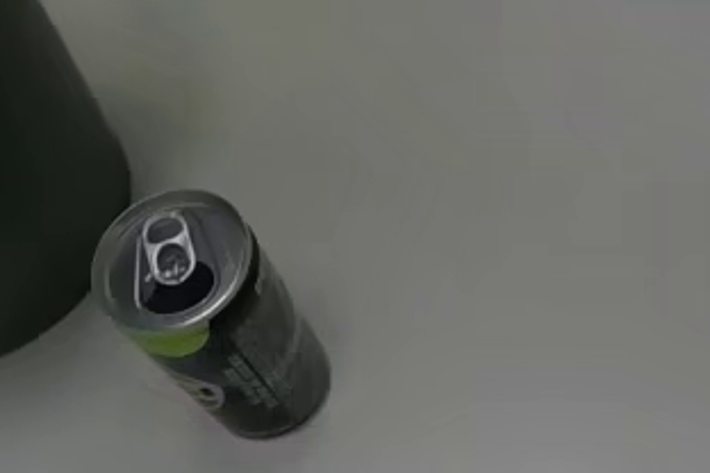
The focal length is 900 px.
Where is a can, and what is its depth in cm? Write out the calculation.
Location: (190, 283)
Opposite edges: (164, 367), (270, 261)
Span in pixels = √((270 - 164)² + (367 - 261)²) = 150 px
Real span ≈ 4.8 cm
Distance = focal length × real span / span in pixels = 900 × 4.8 / 150 = 28.8 cm
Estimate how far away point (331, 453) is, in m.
0.35
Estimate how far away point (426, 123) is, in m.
0.42
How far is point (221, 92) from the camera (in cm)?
44.2
